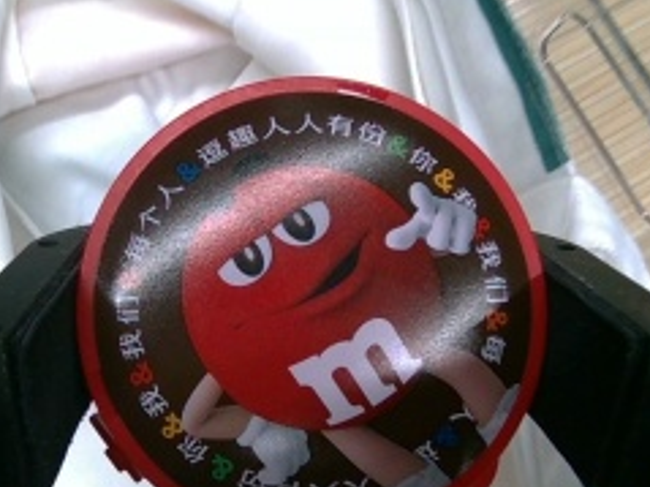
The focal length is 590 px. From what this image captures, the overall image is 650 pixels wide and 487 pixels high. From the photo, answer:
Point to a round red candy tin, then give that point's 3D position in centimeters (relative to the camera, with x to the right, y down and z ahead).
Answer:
(311, 308), at (-0.2, 0.9, 8.3)

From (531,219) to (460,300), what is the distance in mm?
104

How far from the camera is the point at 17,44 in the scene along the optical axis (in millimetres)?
230

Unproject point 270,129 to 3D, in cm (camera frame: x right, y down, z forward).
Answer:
(-0.8, -1.6, 8.4)

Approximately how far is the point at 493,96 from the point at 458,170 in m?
0.118

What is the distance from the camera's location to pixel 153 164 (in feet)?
0.271

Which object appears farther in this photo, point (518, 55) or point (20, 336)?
point (518, 55)

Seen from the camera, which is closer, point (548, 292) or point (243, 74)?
point (548, 292)

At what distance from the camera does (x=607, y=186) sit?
0.918ft

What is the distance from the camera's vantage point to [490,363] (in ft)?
0.281

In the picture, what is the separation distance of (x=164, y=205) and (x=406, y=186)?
0.034 m

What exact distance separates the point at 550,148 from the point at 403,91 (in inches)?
3.02

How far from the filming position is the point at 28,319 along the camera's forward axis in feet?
0.228

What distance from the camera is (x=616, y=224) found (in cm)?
16.8

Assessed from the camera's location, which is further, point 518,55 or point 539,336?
point 518,55

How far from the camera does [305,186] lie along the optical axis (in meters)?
0.084

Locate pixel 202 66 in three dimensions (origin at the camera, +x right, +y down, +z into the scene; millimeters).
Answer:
(-56, -80, 265)

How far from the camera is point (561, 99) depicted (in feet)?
0.928
